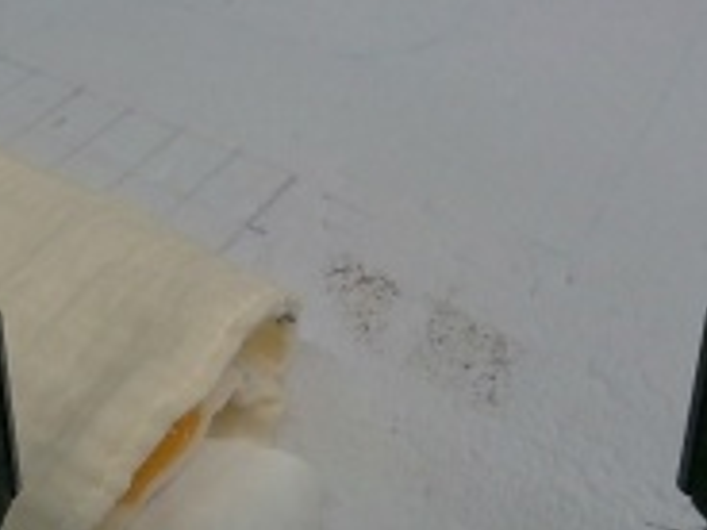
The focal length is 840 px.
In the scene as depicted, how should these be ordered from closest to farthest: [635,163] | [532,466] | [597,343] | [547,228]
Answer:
[532,466], [597,343], [547,228], [635,163]

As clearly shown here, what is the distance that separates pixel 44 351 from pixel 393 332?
0.259 ft

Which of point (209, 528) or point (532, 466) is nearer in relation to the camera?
point (209, 528)

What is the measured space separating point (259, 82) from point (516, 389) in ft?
0.43

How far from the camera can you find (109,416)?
0.14m

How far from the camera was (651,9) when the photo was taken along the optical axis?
31.0 centimetres

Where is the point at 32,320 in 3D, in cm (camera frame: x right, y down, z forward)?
(-6.2, 1.1, 15.4)

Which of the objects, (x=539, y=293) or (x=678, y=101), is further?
(x=678, y=101)

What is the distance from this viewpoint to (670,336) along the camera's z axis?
0.649 feet

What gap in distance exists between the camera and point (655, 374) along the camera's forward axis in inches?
7.46

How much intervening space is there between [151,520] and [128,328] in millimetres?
36

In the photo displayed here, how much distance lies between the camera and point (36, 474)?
0.13 metres

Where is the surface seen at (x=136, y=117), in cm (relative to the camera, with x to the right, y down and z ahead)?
(-6.5, -4.4, 24.5)

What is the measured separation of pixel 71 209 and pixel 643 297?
0.13 m

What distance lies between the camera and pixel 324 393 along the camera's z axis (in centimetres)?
17.8

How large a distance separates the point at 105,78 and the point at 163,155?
0.04 m

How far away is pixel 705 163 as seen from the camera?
0.25m

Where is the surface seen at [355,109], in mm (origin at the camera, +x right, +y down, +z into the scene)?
(0, -46, 255)

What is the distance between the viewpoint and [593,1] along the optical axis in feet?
1.02

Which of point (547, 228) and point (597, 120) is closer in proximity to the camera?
point (547, 228)

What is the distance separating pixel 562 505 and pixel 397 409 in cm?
3.7

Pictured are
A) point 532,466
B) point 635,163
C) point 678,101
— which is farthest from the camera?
point 678,101

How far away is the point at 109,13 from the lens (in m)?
0.29
